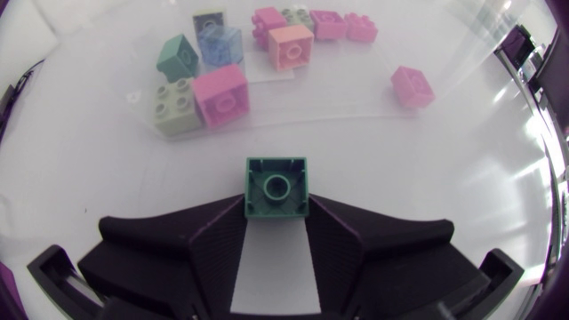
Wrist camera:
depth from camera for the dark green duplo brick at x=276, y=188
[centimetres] approx. 10.3 cm
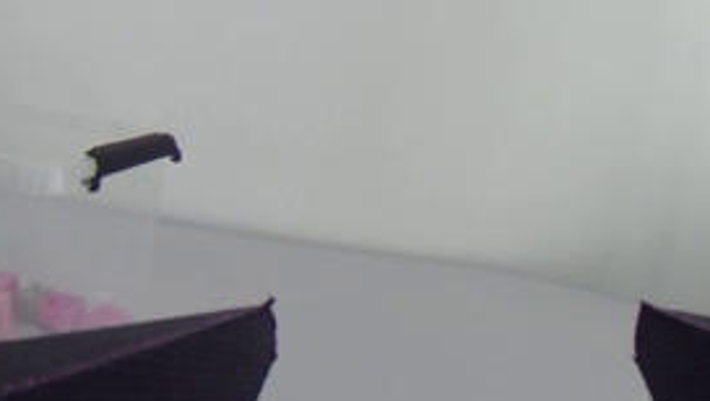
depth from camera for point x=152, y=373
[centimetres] approx. 6.8 cm
